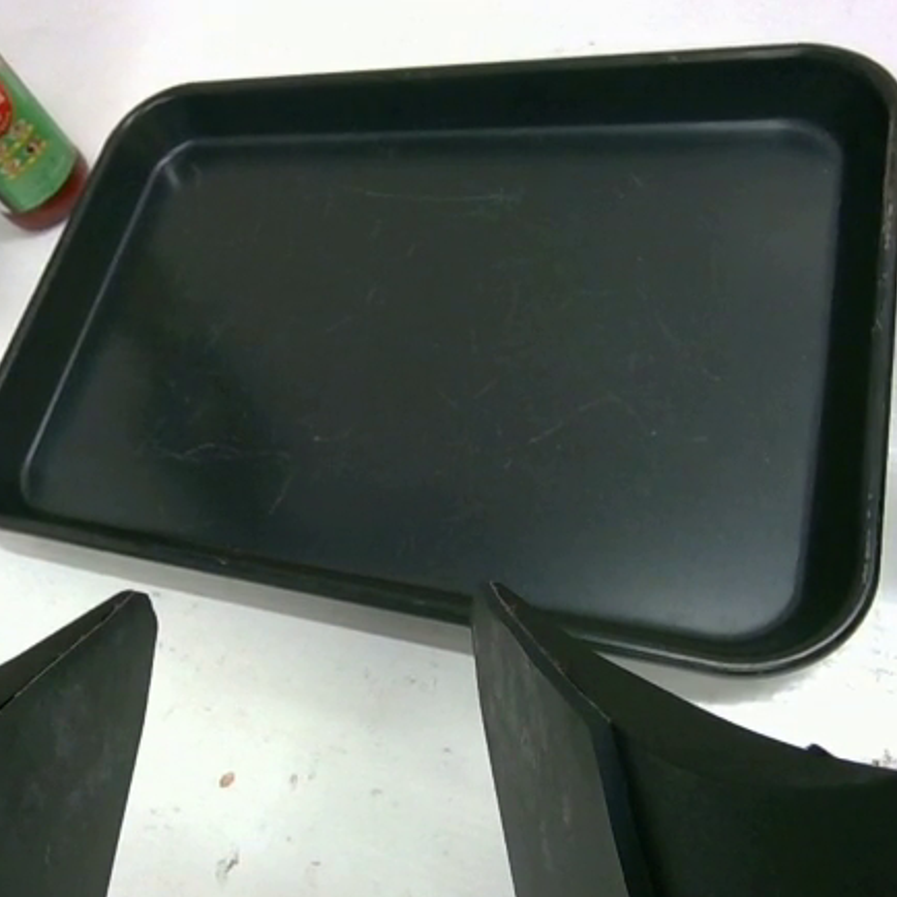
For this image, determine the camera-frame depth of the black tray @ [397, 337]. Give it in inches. 13.0 inches
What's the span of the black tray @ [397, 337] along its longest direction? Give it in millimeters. 338 millimeters
